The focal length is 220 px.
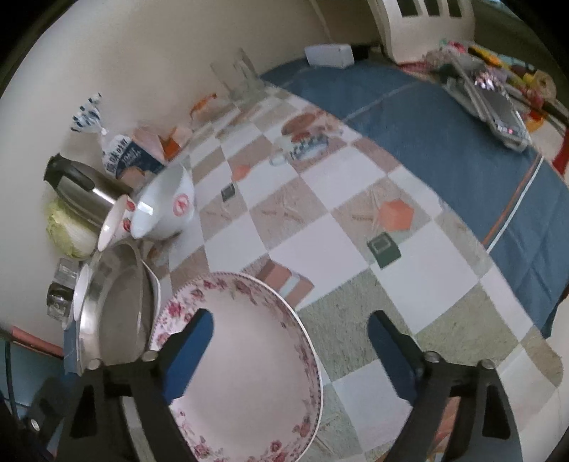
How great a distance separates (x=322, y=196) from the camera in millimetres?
199

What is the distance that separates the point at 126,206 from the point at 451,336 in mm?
435

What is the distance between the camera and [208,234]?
9.69 inches

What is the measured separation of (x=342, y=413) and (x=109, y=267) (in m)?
0.361

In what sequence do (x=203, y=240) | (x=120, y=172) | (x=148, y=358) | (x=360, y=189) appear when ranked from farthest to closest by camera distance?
(x=120, y=172), (x=203, y=240), (x=360, y=189), (x=148, y=358)

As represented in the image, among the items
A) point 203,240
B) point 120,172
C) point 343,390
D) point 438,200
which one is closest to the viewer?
point 343,390

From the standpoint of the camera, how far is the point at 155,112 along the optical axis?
39.6cm

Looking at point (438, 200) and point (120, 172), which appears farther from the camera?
point (120, 172)

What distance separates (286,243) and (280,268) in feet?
0.079

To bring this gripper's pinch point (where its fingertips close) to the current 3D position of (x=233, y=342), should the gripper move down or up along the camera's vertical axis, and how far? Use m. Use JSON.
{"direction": "down", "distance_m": 0.042}

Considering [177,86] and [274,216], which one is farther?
[177,86]

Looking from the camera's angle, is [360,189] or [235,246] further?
[235,246]

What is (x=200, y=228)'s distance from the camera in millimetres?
258

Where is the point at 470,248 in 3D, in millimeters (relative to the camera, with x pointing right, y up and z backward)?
(139, 1, -124)

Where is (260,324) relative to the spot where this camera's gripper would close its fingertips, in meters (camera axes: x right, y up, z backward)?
(-0.024, -0.023, -0.038)

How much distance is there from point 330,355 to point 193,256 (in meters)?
0.188

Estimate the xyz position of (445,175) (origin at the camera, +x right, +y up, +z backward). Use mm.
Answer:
(144, 69, -154)

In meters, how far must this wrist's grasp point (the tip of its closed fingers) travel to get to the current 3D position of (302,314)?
0.038

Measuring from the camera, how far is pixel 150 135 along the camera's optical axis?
372 mm

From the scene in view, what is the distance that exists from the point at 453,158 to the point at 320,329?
0.203 metres

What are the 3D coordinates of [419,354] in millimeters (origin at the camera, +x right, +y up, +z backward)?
(51, -41, -67)

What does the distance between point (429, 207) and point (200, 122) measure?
489mm

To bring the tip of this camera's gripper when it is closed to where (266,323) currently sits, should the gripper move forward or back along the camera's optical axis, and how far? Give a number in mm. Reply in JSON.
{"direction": "forward", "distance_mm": 35}

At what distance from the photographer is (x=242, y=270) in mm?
204

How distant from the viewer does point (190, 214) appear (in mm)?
260

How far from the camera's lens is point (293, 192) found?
21.6cm

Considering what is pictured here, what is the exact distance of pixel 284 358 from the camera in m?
0.148
